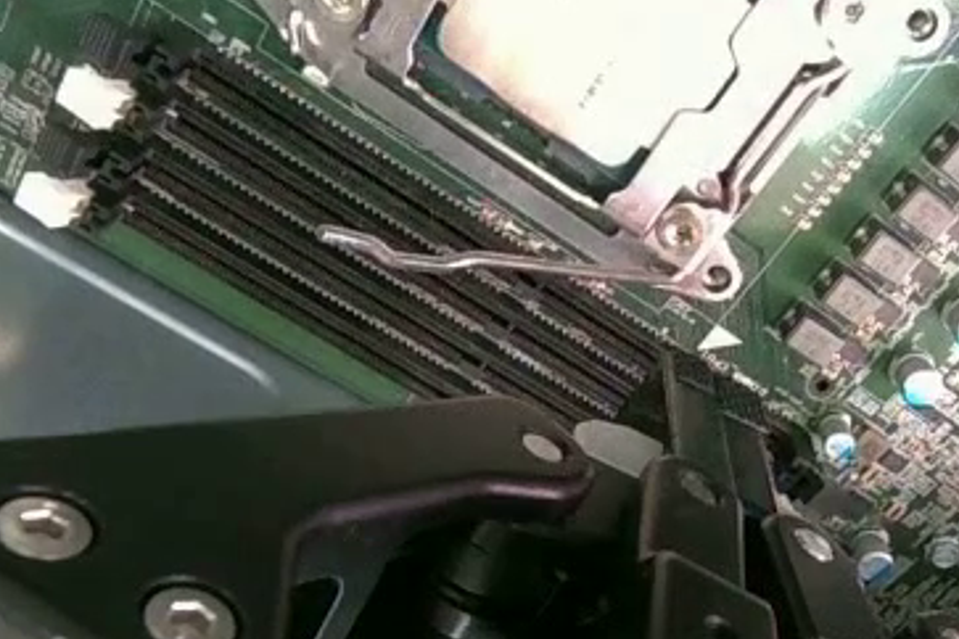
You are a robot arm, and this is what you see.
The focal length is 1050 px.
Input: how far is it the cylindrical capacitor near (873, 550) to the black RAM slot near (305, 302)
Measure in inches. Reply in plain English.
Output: Best guess: 5.1 inches.
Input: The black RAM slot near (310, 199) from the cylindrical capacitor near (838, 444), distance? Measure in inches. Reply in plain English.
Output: About 4.4 inches apart.
